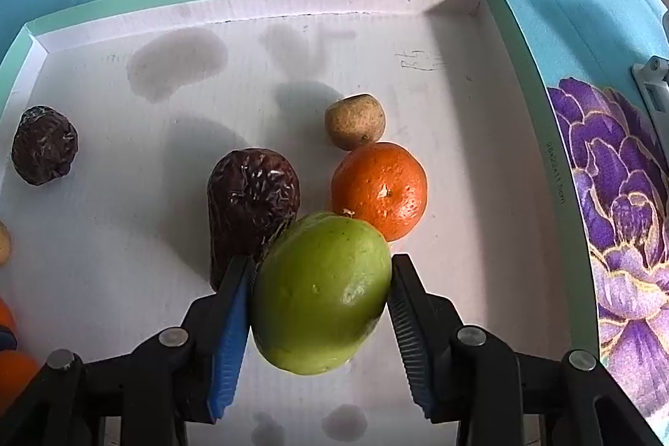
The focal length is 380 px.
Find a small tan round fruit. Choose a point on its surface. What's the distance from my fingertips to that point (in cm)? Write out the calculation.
Where the fingertips would meet: at (319, 272), depth: about 12.9 cm
Small tan round fruit: at (355, 121), depth: about 15.0 cm
Ahead = object depth - fingertip depth = 15.0 - 12.9 = 2.1 cm
Right of the fingertips: about 1.4 cm
Down from the fingertips: about -5.4 cm
Straight-line distance = sqrt(ahead^2 + right^2 + down^2) = sqrt(2.1^2 + 1.4^2 + (-5.4)^2) = 6.0 cm
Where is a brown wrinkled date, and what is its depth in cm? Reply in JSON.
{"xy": [45, 144], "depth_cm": 14.4}
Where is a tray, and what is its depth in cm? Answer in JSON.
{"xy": [167, 79], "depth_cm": 19.0}
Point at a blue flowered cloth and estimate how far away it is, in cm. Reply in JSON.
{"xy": [588, 17], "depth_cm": 20.1}
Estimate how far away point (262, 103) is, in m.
0.180
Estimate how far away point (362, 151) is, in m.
0.138
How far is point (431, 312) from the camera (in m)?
0.088
